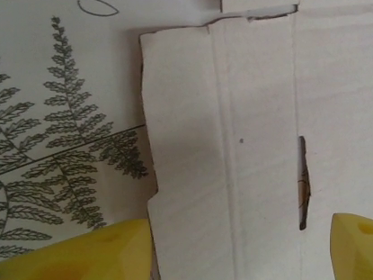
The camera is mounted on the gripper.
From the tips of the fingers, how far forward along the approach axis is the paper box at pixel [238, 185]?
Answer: Roughly 1.1 in ahead of the tips.
